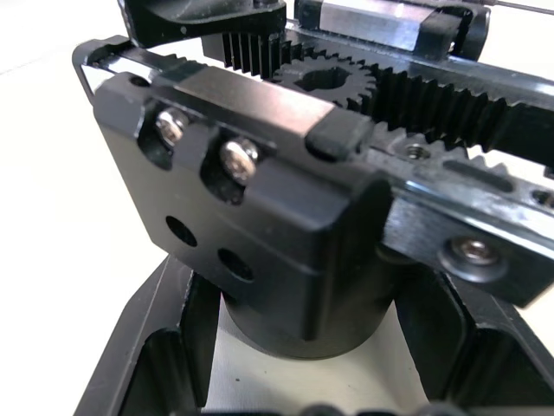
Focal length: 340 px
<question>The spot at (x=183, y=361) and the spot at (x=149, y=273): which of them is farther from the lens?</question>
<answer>spot at (x=149, y=273)</answer>
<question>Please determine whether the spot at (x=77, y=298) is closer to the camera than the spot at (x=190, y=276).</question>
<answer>No</answer>
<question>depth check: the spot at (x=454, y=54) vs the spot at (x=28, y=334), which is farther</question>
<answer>spot at (x=28, y=334)</answer>
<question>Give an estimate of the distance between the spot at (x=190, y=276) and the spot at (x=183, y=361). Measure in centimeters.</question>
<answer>1.6</answer>
